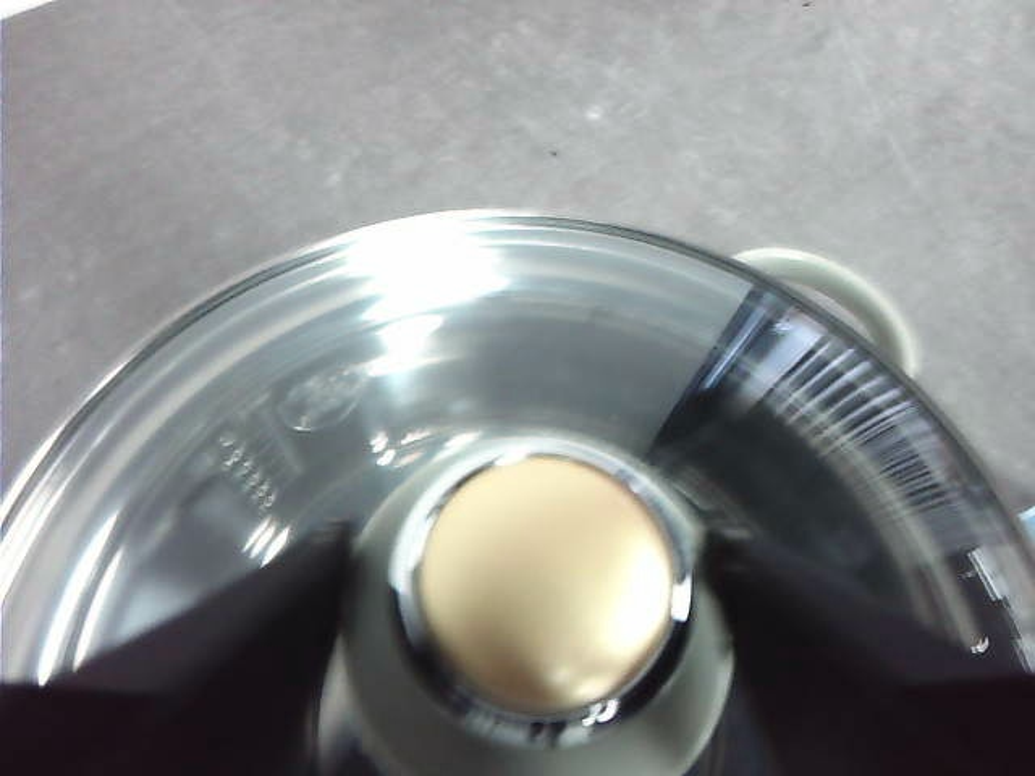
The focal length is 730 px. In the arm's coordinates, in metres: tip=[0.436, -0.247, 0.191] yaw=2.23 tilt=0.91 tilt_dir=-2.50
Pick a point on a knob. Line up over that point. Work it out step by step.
Knob: at (550, 584)
Going straight down, the gripper lands at: (528, 537)
Offset right in the image ≈ 0.003 m
Offset up in the image ≈ -0.014 m
Image right, in the arm's axes = (cos(yaw), sin(yaw)) = (cos(2.23), sin(2.23)) = (-0.612, 0.790)
Image up, in the arm's axes = (-sin(yaw), cos(yaw)) = (-0.790, -0.612)
Move = offset right × image right + offset up × image up = 0.003 × (-0.612, 0.790) + (-0.014) × (-0.790, -0.612) = (0.009, 0.011) m
New position = tip + move = (0.436, -0.247) + (0.009, 0.011) = (0.445, -0.236) m
Length of the move = √(0.009² + 0.011²) = 0.014 m
Lined up before the move (within 0.02 m)? 0.014 < 0.02, so yes
